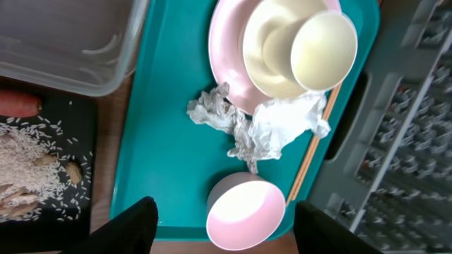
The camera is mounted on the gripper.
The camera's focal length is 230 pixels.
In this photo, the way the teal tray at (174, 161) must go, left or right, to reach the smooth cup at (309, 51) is right.
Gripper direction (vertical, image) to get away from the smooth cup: down.
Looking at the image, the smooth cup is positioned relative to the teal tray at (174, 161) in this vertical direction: up.
